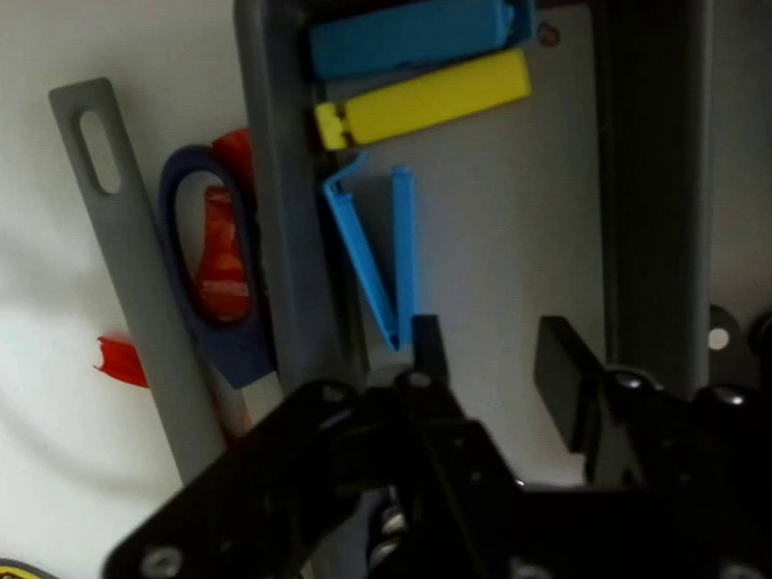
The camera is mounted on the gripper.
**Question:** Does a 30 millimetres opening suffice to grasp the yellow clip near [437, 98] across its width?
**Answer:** Yes

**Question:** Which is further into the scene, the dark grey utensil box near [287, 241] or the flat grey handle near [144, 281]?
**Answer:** The flat grey handle

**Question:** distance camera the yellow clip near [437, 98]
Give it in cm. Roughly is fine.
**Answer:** Around 17 centimetres

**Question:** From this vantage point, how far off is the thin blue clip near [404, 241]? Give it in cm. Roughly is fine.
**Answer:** Around 18 centimetres

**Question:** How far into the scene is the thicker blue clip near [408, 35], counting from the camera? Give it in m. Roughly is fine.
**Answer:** Around 0.15 metres

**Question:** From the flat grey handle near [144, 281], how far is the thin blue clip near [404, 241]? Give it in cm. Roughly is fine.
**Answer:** Around 9 centimetres

